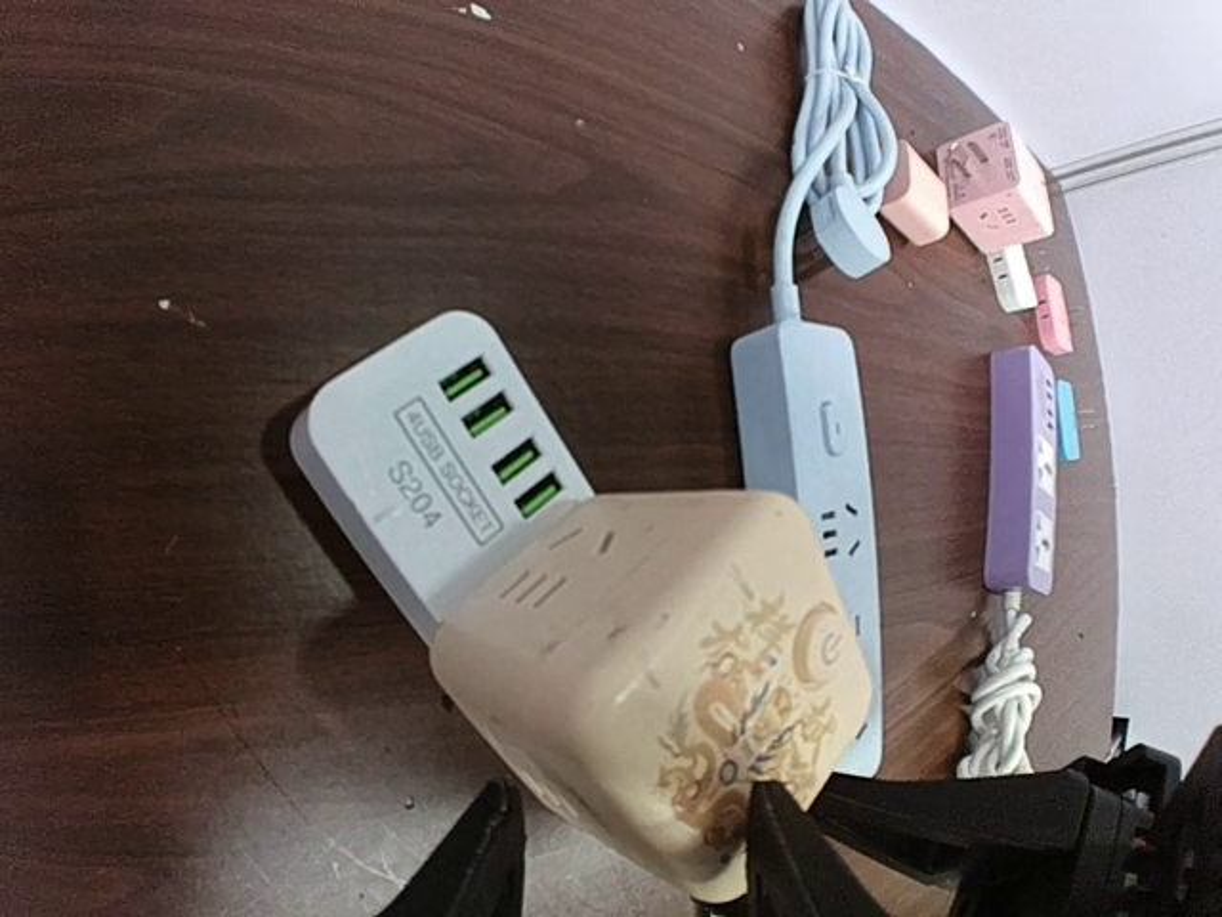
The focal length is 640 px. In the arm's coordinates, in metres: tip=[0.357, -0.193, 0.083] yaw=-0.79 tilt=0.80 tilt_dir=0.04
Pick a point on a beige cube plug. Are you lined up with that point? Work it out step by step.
Beige cube plug: pixel (659, 660)
Spot straight below the gripper: (634, 809)
Offset right in the picture ≈ -0.005 m, after correcting for the viewing angle (in raw pixels, the point is right of the landing spot)
Offset up in the picture ≈ 0.026 m
Picture right, in the arm's axes = (cos(yaw), sin(yaw)) = (cos(-0.79), sin(-0.79)) = (0.704, -0.710)
Picture up, in the arm's axes = (-sin(yaw), cos(yaw)) = (0.710, 0.704)
Move = offset right × picture right + offset up × picture up = -0.005 × (0.704, -0.710) + 0.026 × (0.710, 0.704) = (0.015, 0.022) m
New position = tip + move = (0.357, -0.193) + (0.015, 0.022) = (0.372, -0.171) m
Length of the move = √(0.015² + 0.022²) = 0.027 m
Lined up (within 0.02 m)? 0.027 ≥ 0.02, so no
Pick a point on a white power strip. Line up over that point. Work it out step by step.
White power strip: pixel (440, 463)
Spot straight below the gripper: (634, 809)
Offset right in the picture ≈ -0.017 m
Offset up in the picture ≈ 0.060 m
Picture right, in the arm's axes = (cos(yaw), sin(yaw)) = (cos(-0.79), sin(-0.79)) = (0.704, -0.710)
Picture up, in the arm's axes = (-sin(yaw), cos(yaw)) = (0.710, 0.704)
Move = offset right × picture right + offset up × picture up = -0.017 × (0.704, -0.710) + 0.060 × (0.710, 0.704) = (0.031, 0.054) m
New position = tip + move = (0.357, -0.193) + (0.031, 0.054) = (0.388, -0.139) m
Length of the move = √(0.031² + 0.054²) = 0.062 m
Lined up to begin with (within 0.02 m)? 0.062 ≥ 0.02, so no
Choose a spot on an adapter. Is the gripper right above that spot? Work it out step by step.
Adapter: pixel (1024, 383)
Spot straight below the gripper: (634, 809)
Offset right in the picture ≈ 0.343 m
Offset up in the picture ≈ 0.146 m
Picture right, in the arm's axes = (cos(yaw), sin(yaw)) = (cos(-0.79), sin(-0.79)) = (0.704, -0.710)
Picture up, in the arm's axes = (-sin(yaw), cos(yaw)) = (0.710, 0.704)
Move = offset right × picture right + offset up × picture up = 0.343 × (0.704, -0.710) + 0.146 × (0.710, 0.704) = (0.345, -0.141) m
New position = tip + move = (0.357, -0.193) + (0.345, -0.141) = (0.702, -0.334) m
Length of the move = √(0.345² + (-0.141)²) = 0.373 m
Lined up (within 0.02 m)? 0.373 ≥ 0.02, so no
